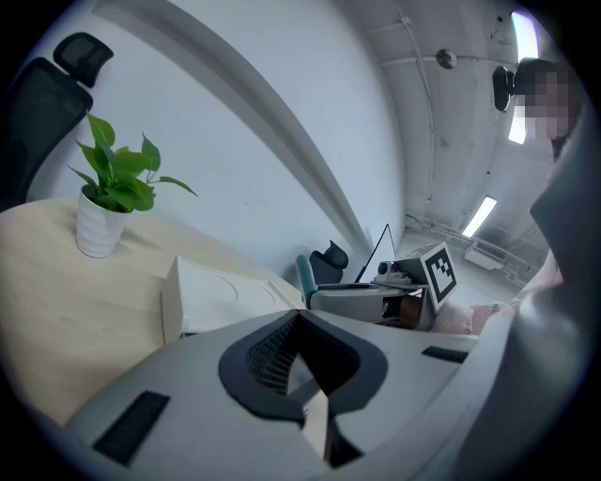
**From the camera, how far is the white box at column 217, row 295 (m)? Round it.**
~0.20 m

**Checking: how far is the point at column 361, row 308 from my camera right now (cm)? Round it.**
~13 cm

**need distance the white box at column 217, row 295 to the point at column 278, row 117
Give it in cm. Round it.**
~87 cm

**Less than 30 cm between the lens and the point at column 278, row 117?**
no

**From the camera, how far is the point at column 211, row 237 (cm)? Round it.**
~69 cm

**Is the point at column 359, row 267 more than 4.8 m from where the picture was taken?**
no

